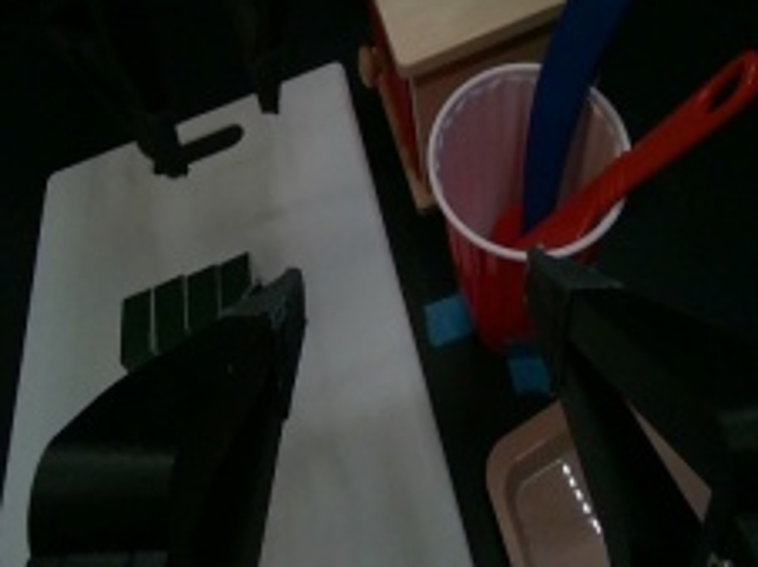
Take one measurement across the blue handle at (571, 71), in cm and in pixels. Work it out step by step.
Physical size ≈ 2.5 cm
Edges: (545, 60), (591, 79)
Apparent size = √((591 - 545)² + (79 - 60)²) = 50 px
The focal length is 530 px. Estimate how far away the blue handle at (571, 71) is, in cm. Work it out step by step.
Distance from the camera = focal length × physical size / apparent size = 530 × 2.5 / 50 = 26.5 cm
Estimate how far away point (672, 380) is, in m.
0.08
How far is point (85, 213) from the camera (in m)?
0.44
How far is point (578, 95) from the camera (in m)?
0.27
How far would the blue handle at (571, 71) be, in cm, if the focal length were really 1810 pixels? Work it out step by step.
Distance from the camera = focal length × physical size / apparent size = 1810 × 2.5 / 50 = 90.5 cm
